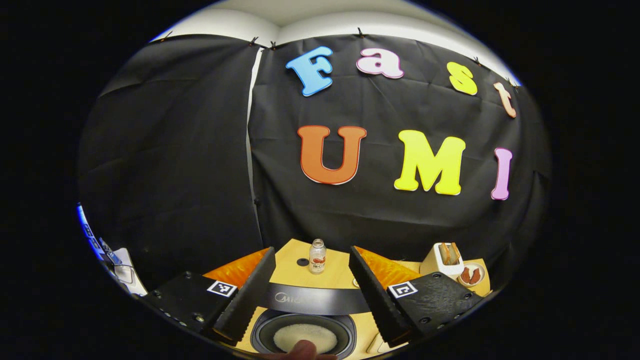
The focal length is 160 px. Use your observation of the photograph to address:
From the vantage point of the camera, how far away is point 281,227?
78.4 cm

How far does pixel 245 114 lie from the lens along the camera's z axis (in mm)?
733

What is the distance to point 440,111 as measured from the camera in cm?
47.3

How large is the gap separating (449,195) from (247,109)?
110.3 cm

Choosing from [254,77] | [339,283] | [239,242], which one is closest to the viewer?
[339,283]

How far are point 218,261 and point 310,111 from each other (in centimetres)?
109.4

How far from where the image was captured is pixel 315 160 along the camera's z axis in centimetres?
71.0

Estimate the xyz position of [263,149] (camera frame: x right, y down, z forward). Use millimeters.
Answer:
(-278, -185, 776)

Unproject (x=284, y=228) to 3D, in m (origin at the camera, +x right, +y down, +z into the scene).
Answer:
(-0.173, 0.279, 0.784)

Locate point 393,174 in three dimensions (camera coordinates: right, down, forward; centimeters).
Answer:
(31.3, -3.1, 60.5)

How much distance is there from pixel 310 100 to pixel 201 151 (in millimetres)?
585

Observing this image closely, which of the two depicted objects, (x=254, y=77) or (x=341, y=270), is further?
(x=254, y=77)

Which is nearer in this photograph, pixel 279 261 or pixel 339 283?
pixel 339 283

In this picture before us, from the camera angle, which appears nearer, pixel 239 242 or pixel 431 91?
pixel 431 91

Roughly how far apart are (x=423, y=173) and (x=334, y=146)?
0.407 metres

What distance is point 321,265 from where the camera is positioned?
0.463m

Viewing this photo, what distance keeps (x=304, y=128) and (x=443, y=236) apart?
2.865 ft

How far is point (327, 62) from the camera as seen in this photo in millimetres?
590

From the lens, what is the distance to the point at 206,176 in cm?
63.9

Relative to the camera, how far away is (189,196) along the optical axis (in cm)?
57.3

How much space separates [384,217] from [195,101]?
102.1 centimetres

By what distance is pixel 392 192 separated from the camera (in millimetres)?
608

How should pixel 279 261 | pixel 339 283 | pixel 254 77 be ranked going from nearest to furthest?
pixel 339 283, pixel 279 261, pixel 254 77
